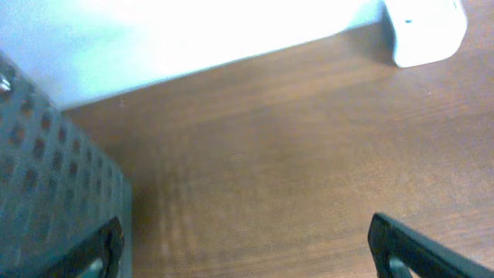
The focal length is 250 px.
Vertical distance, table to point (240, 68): 0.0 cm
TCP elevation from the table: 25.1 cm
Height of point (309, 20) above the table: 4.2 cm
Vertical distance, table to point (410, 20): 6.8 cm
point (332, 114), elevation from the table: 0.0 cm
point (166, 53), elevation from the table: 5.5 cm
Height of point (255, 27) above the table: 5.6 cm
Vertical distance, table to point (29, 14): 19.7 cm
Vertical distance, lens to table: 34.6 cm
